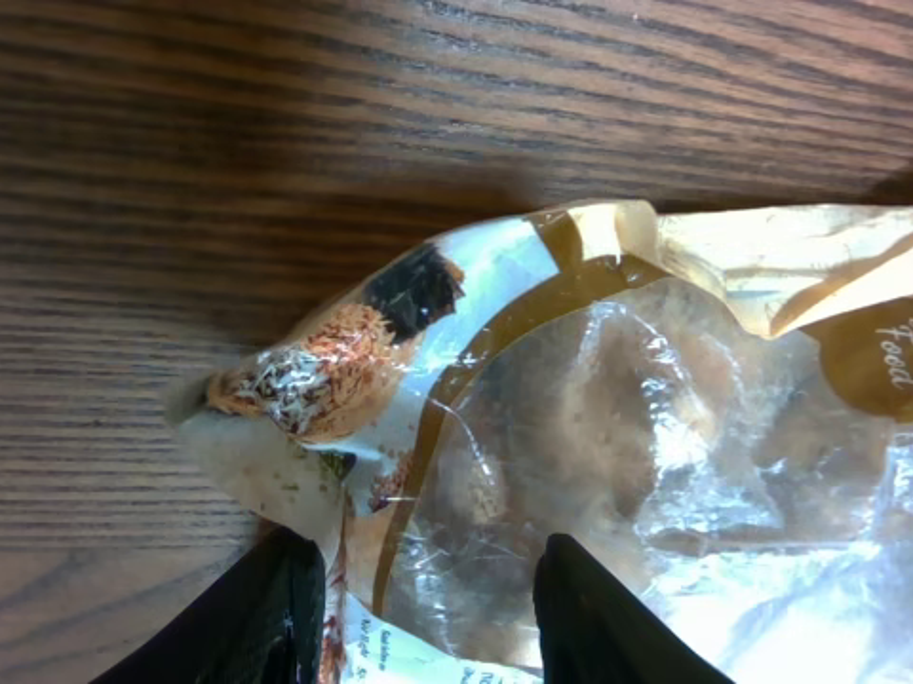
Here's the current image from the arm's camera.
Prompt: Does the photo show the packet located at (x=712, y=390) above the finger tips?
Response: Yes

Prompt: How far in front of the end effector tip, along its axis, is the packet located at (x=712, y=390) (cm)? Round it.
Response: 2 centimetres

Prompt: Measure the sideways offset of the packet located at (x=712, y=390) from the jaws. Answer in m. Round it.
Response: Right by 0.05 metres

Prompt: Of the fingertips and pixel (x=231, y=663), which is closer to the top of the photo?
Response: The fingertips

